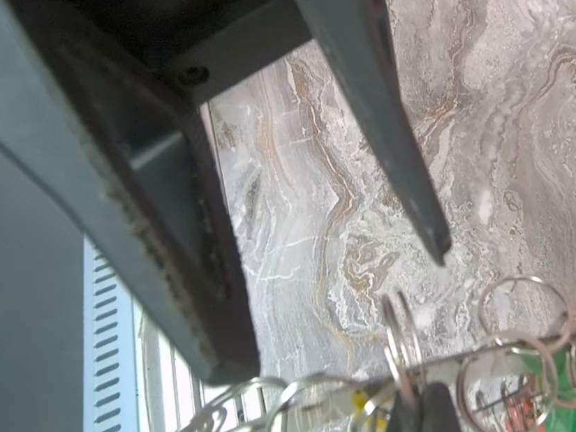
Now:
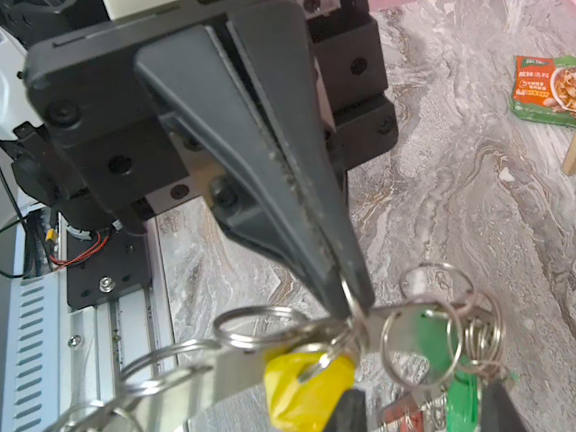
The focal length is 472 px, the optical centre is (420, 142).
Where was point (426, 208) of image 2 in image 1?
[493, 123]
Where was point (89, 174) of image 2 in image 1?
moved
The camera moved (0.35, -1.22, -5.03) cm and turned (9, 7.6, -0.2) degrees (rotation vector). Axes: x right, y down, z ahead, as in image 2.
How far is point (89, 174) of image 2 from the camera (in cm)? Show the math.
Same point in image 1: it moved, so can't triangulate
Depth by eye ≈ 13.8 cm
